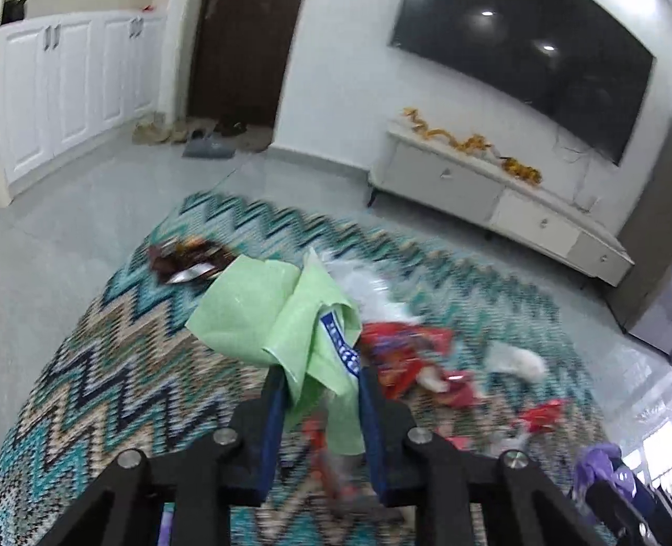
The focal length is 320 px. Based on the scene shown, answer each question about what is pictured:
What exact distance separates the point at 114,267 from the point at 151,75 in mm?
1823

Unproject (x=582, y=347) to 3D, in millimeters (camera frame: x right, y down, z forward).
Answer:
(1217, 340, 1202)

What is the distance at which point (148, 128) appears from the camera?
174.4 centimetres

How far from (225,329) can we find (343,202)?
149.9 centimetres

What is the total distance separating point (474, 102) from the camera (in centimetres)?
142.8

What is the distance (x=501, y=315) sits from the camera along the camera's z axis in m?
0.371

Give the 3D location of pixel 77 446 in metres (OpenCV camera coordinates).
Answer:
(-0.178, 0.117, 0.142)

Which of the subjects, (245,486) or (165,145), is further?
(165,145)

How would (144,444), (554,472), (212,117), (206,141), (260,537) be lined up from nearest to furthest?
(260,537), (144,444), (554,472), (206,141), (212,117)

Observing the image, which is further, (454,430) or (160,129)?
(160,129)

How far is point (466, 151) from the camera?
1.489 m

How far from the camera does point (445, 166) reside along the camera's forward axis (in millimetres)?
1403

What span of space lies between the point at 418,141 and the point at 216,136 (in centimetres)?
134.4

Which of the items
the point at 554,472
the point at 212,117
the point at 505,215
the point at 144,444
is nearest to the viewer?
the point at 144,444

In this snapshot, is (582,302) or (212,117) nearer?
(582,302)

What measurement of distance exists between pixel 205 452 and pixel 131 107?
2.504 meters

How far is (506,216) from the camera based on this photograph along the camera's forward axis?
1.504m

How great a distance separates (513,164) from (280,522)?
1.806 m

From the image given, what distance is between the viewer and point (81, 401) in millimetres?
168

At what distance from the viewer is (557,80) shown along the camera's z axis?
1.192m

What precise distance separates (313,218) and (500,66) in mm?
1559

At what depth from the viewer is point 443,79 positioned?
1.390m

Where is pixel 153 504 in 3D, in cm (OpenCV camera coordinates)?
(-4.6, 5.8, 5.5)
